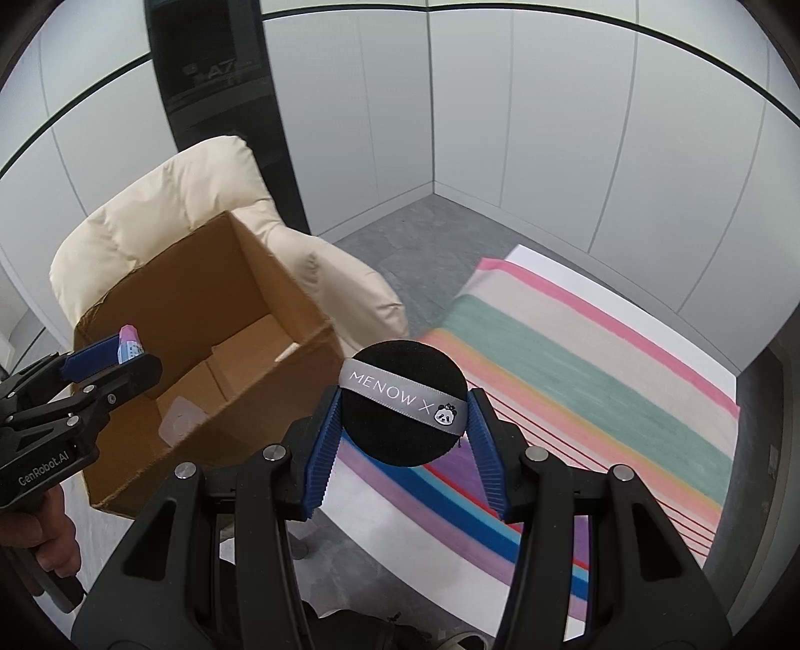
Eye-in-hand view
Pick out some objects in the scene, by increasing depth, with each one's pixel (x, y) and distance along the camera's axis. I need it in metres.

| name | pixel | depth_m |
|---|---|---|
| striped tablecloth | [588, 377] | 0.361 |
| cardboard box | [245, 354] | 0.460 |
| cream cushioned chair | [210, 178] | 0.472 |

